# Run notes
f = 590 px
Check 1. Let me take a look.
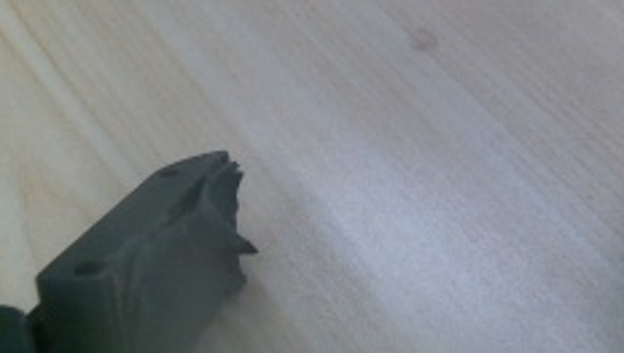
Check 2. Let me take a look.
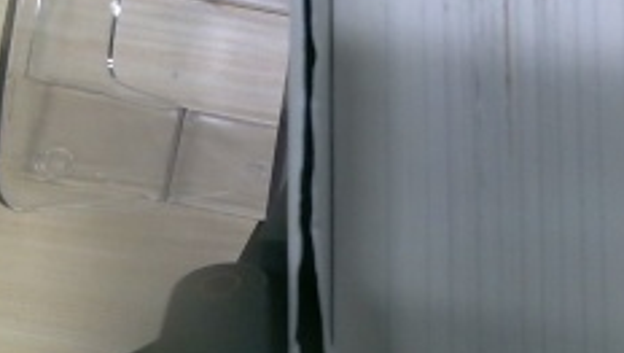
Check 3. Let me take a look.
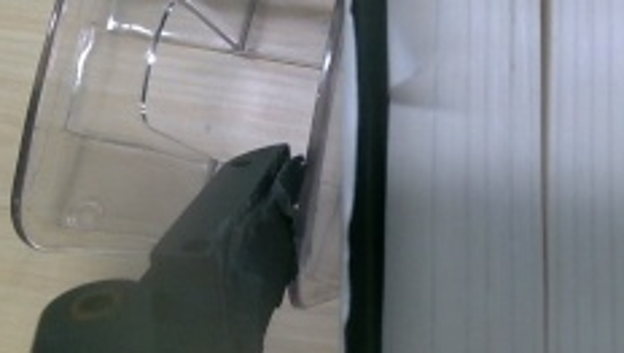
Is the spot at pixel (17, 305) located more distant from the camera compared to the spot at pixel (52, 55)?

Yes.

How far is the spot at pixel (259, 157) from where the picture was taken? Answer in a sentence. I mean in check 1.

That's 117 mm.

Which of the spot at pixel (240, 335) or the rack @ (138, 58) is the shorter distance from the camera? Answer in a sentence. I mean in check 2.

It looks like the spot at pixel (240, 335) is nearer.

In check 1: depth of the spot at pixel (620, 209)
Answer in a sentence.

It's roughly 100 mm from the lens.

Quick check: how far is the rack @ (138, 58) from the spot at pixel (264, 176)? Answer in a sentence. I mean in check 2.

It's about 86 mm.

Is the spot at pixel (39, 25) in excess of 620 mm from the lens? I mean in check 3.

No.

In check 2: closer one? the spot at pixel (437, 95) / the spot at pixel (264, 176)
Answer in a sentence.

The spot at pixel (437, 95) is nearer.

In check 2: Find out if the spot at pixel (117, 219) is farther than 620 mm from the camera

No.

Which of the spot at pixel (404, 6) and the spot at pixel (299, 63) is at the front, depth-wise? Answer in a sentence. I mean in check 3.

The spot at pixel (404, 6) is in front.

